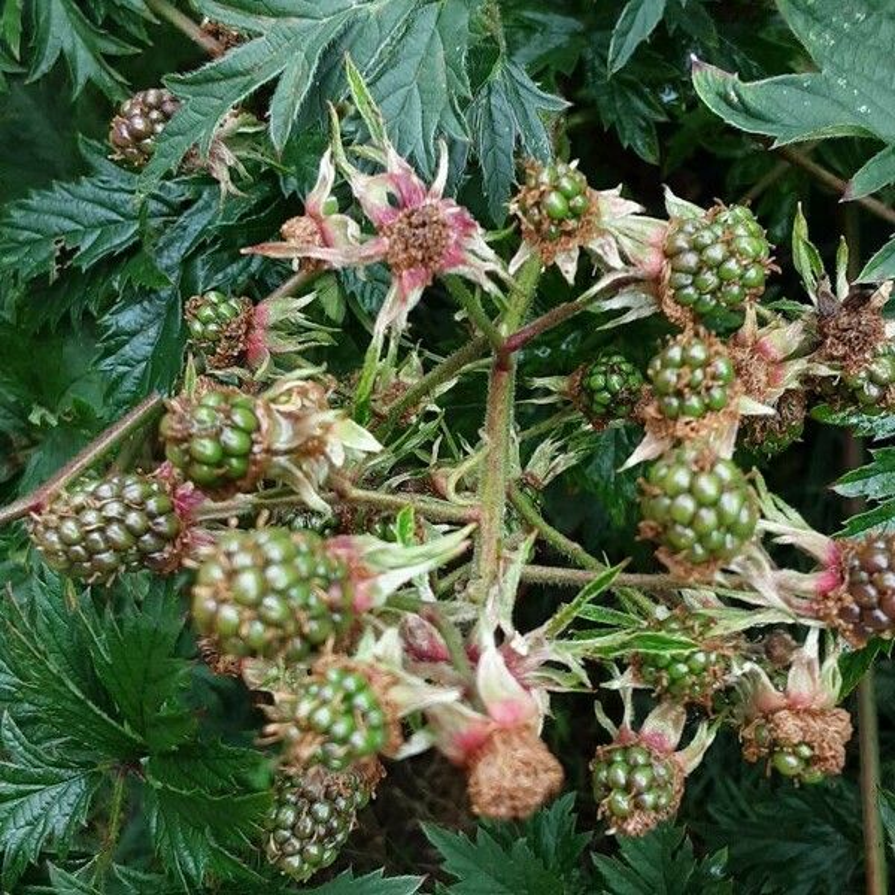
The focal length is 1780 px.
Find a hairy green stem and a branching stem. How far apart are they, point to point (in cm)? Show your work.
Hairy green stem: pixel (498, 440), depth ≈ 25.6 cm
Branching stem: pixel (342, 498), depth ≈ 24.6 cm
Difference across the image ≈ 2.3 cm
Depth difference = 25.6 - 24.6 = 1.0 cm
Distance = √(difference across the image² + depth difference²) = √(2.3² + 1.0²) = 2.5 cm
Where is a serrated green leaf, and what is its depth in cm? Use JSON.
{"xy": [143, 666], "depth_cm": 27.7}
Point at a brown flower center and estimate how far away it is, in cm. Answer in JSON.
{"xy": [418, 239], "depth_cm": 24.8}
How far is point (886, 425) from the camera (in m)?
0.294
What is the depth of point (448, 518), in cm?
25.0
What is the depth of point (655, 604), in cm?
25.9
